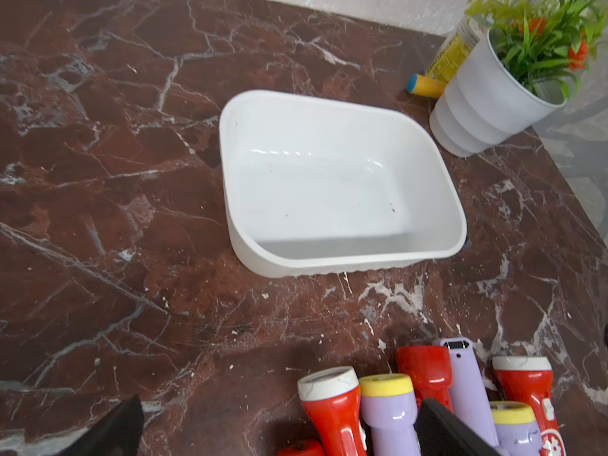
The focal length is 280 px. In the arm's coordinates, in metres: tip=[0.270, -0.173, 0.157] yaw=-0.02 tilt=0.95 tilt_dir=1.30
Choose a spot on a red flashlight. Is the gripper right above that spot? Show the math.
Red flashlight: pixel (524, 372)
Going straight down, the gripper lands at: (216, 402)
Gap right in the image ≈ 0.297 m
Gap up in the image ≈ 0.022 m
Image right, in the arm's axes = (cos(yaw), sin(yaw)) = (cos(-0.02), sin(-0.02)) = (1.000, -0.020)
Image up, in the arm's axes = (-sin(yaw), cos(yaw)) = (0.020, 1.000)
Move = gap right × image right + gap up × image up = 0.297 × (1.000, -0.020) + 0.022 × (0.020, 1.000) = (0.297, 0.016) m
New position = tip + move = (0.270, -0.173) + (0.297, 0.016) = (0.567, -0.157) m
Length of the move = √(0.297² + 0.016²) = 0.297 m
Lined up (within 0.02 m)? 0.297 ≥ 0.02, so no
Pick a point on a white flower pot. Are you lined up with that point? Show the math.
White flower pot: pixel (487, 108)
Going straight down, the gripper lands at: (216, 402)
Gap right in the image ≈ 0.301 m
Gap up in the image ≈ 0.311 m
Image right, in the arm's axes = (cos(yaw), sin(yaw)) = (cos(-0.02), sin(-0.02)) = (1.000, -0.020)
Image up, in the arm's axes = (-sin(yaw), cos(yaw)) = (0.020, 1.000)
Move = gap right × image right + gap up × image up = 0.301 × (1.000, -0.020) + 0.311 × (0.020, 1.000) = (0.307, 0.305) m
New position = tip + move = (0.270, -0.173) + (0.307, 0.305) = (0.577, 0.132) m
Length of the move = √(0.307² + 0.305²) = 0.433 m
Lined up (within 0.02 m)? 0.433 ≥ 0.02, so no
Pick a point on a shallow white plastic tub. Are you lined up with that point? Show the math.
Shallow white plastic tub: pixel (340, 194)
Going straight down, the gripper lands at: (216, 402)
Gap right in the image ≈ 0.127 m
Gap up in the image ≈ 0.204 m
Image right, in the arm's axes = (cos(yaw), sin(yaw)) = (cos(-0.02), sin(-0.02)) = (1.000, -0.020)
Image up, in the arm's axes = (-sin(yaw), cos(yaw)) = (0.020, 1.000)
Move = gap right × image right + gap up × image up = 0.127 × (1.000, -0.020) + 0.204 × (0.020, 1.000) = (0.131, 0.201) m
New position = tip + move = (0.270, -0.173) + (0.131, 0.201) = (0.401, 0.028) m
Length of the move = √(0.131² + 0.201²) = 0.240 m
Lined up (within 0.02 m)? 0.240 ≥ 0.02, so no
